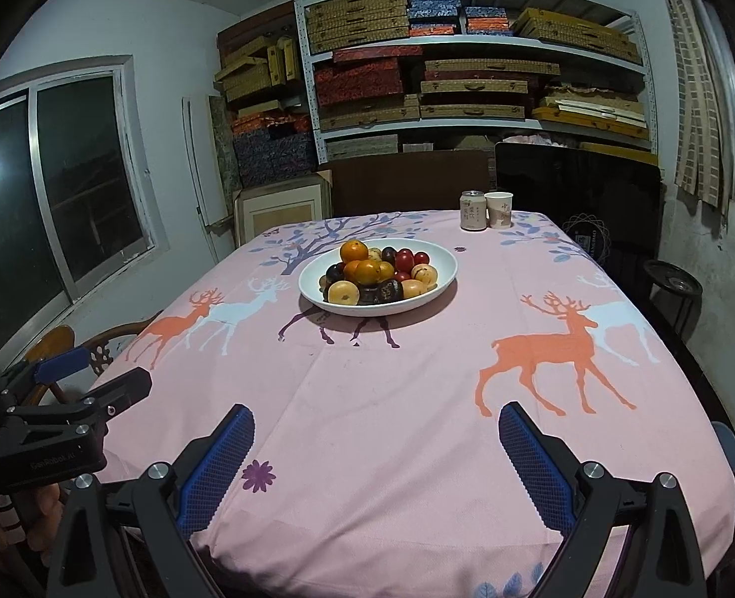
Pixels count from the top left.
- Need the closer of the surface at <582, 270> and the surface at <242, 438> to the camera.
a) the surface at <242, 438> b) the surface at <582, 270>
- a
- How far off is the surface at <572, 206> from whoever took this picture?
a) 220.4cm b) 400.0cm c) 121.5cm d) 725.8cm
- c
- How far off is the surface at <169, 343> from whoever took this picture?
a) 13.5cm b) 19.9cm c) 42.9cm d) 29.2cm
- c
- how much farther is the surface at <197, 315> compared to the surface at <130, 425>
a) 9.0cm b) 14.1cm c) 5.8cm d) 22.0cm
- d
